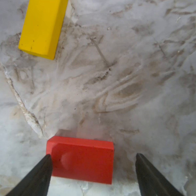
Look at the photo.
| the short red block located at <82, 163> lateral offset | left by 1.1 centimetres |
